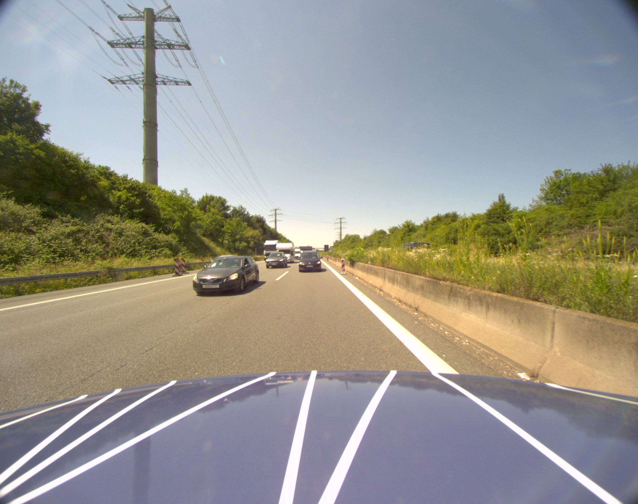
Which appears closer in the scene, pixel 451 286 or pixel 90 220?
pixel 451 286

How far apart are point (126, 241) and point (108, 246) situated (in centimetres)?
133

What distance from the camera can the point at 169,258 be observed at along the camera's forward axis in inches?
1006

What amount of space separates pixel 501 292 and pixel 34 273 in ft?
59.2

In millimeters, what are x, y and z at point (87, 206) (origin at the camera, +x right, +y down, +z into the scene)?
(-22198, -4292, 22041)

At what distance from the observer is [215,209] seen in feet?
181

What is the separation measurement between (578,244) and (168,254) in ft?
134

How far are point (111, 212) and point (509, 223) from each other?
46.9m

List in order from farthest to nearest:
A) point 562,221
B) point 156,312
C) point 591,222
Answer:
point 562,221 > point 591,222 > point 156,312

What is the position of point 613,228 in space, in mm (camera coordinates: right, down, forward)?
(26305, -2108, 21483)

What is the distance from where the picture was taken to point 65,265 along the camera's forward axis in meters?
14.1

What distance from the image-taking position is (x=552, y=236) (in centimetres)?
2766

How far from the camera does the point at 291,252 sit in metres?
35.4

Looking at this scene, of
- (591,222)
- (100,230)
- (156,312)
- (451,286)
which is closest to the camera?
(451,286)

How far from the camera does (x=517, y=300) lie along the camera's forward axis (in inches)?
139

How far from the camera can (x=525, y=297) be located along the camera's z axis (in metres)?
3.42

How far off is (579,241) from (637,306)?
29.8m

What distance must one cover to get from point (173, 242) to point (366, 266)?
25735 millimetres

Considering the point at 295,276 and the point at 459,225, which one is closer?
the point at 295,276

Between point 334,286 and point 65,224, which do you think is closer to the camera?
point 334,286

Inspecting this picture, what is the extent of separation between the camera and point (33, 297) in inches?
402

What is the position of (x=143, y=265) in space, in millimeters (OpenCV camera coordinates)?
(-14358, 1127, 18859)

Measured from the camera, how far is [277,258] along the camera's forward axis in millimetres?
23728
